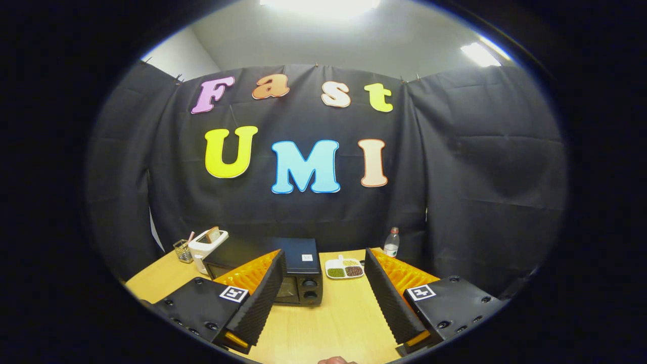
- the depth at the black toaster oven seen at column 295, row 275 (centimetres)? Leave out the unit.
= 34.0
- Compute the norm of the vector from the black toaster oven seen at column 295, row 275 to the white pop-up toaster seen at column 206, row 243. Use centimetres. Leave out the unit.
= 37.4
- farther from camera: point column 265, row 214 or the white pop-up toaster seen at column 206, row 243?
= point column 265, row 214
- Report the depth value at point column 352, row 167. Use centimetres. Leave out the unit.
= 87.0
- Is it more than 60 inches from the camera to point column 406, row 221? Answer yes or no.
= no
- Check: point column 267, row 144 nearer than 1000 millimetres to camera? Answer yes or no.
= yes
